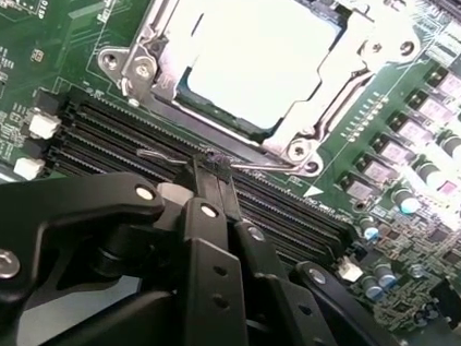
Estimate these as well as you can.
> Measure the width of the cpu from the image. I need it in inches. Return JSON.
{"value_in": 1.7}
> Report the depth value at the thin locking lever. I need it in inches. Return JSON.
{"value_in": 7.2}
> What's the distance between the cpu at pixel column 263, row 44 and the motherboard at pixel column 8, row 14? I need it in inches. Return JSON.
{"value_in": 3.7}
